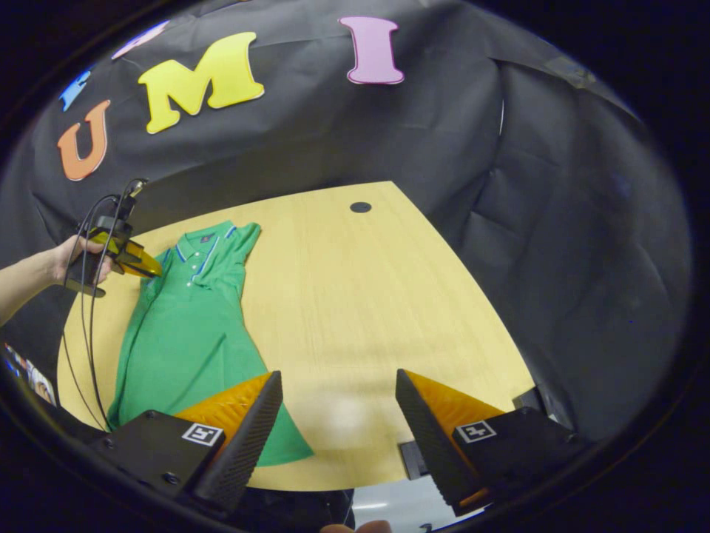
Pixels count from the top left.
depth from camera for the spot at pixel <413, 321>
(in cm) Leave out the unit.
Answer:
33.5
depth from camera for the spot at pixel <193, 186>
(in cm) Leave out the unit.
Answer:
53.7
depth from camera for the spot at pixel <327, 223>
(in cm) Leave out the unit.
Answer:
54.2
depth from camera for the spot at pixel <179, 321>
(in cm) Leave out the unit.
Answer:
32.7
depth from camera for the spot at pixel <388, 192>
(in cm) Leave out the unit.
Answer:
65.3
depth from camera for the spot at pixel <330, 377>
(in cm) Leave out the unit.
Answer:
27.4
